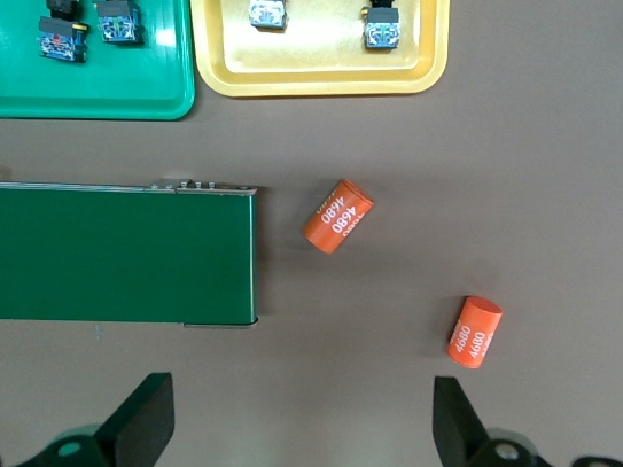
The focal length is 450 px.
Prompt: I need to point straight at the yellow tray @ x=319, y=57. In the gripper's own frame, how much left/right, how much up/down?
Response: Left by 5 mm / up by 207 mm.

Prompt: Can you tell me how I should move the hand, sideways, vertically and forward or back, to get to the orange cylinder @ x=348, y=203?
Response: Right by 27 mm / up by 45 mm / forward by 346 mm.

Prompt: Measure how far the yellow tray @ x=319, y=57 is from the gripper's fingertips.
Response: 411 mm.

